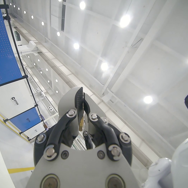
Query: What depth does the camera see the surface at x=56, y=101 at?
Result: approx. 22.4 feet
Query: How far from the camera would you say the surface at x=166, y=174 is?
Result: approx. 1.5 feet
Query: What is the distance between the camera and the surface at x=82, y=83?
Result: approx. 17.5 feet
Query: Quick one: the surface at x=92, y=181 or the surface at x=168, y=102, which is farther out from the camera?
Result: the surface at x=168, y=102
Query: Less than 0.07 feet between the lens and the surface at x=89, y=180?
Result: no
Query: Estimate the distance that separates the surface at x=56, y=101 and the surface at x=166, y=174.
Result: approx. 23.9 feet
